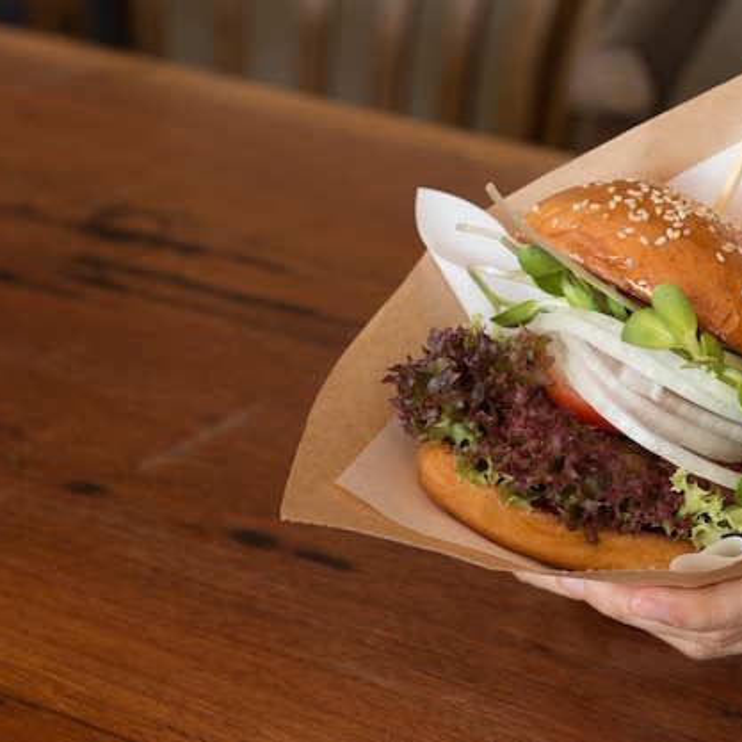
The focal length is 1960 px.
Depth estimate for the bottom bun @ column 534, row 525, please.
25 inches.

distance from camera to the sesame seed bun @ column 696, row 266?
25 inches.

Quick one: depth of the onion slice @ column 648, row 362?
25 inches.

Distance, the sesame seed bun @ column 696, row 266 to the brown paper wrapper @ column 666, row 157?
4 inches.

Straight-line distance, the tomato slice @ column 575, row 401 to the bottom bun @ column 534, row 525?
2 inches.

How far off is the burger @ column 620, row 383 from whoever took this picture?
25 inches.

Would you say the brown paper wrapper @ column 666, row 157 sits under 20 inches away from the camera?
No.

